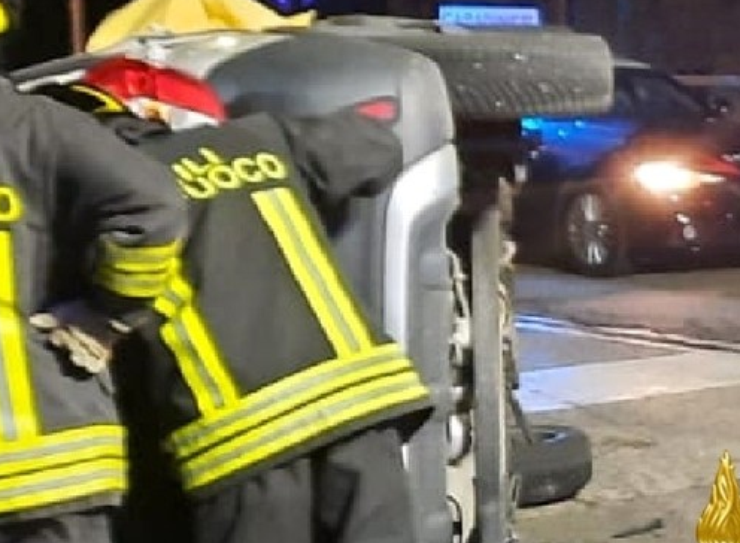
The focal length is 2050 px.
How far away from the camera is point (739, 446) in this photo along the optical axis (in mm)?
8197

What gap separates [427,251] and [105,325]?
0.84 meters

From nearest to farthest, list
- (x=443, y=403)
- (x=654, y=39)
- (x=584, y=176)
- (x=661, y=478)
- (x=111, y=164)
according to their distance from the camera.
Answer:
1. (x=111, y=164)
2. (x=443, y=403)
3. (x=661, y=478)
4. (x=584, y=176)
5. (x=654, y=39)

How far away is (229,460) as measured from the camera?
393 centimetres

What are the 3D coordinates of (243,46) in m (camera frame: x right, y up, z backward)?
(-0.28, 0.50, -4.57)

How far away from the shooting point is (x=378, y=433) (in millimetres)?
4065

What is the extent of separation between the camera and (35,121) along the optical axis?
12.1ft

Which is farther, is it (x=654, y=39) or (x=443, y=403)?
(x=654, y=39)

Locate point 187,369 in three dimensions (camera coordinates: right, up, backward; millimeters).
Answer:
(-353, -189, -3949)

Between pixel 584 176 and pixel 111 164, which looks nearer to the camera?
pixel 111 164

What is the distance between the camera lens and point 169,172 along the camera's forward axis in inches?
152

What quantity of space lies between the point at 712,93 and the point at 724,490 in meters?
14.6

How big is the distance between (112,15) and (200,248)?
171 centimetres

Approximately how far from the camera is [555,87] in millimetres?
4693

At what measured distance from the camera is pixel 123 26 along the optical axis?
5.36 metres

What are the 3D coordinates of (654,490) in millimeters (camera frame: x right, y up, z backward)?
(1042, -802, -7526)

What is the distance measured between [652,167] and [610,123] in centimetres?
64

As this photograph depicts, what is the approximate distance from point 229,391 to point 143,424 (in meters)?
0.26

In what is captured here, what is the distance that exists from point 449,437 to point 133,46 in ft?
4.01

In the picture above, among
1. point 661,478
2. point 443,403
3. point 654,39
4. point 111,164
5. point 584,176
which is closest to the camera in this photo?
point 111,164

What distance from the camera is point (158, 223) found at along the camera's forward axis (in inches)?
146

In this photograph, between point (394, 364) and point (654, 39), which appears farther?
point (654, 39)

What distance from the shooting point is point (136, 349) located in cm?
402
